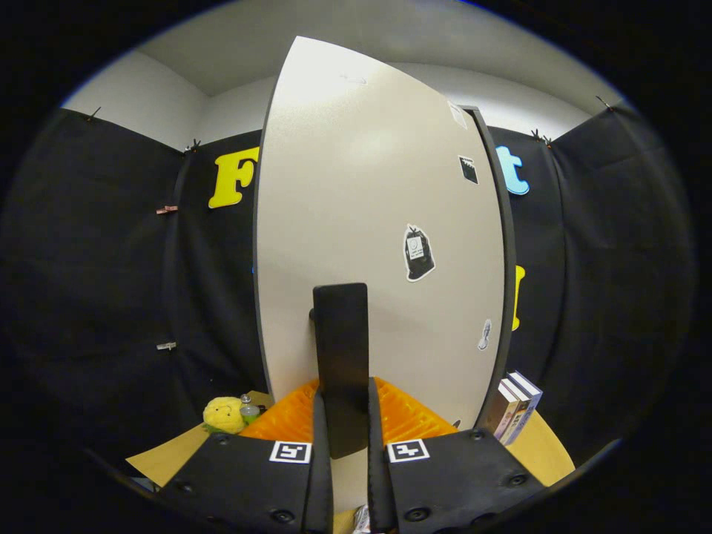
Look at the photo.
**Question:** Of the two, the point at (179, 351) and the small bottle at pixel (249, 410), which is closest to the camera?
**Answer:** The small bottle at pixel (249, 410) is closest.

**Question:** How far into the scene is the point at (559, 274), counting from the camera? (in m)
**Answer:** Roughly 0.730 meters.

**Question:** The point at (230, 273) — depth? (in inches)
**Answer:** I'd estimate 32.3 inches.

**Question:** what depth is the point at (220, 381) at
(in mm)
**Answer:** 775 millimeters.

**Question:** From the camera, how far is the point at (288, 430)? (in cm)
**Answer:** About 8.1 centimeters from the camera.

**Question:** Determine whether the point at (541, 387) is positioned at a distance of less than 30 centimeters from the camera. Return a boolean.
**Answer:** False

